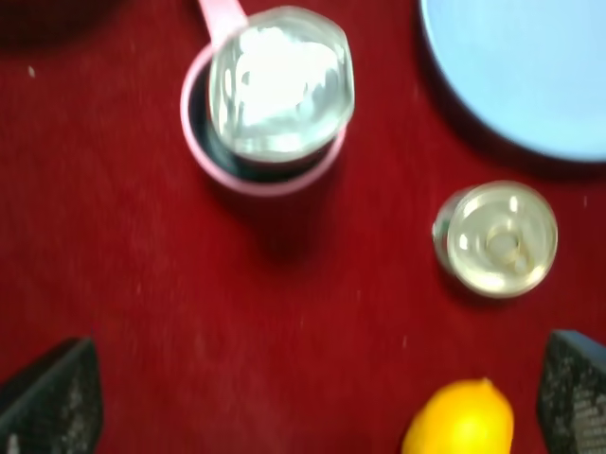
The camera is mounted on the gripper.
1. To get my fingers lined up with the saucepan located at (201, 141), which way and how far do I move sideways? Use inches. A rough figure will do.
Left: 2in.
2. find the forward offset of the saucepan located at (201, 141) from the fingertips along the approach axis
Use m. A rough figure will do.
0.19m.
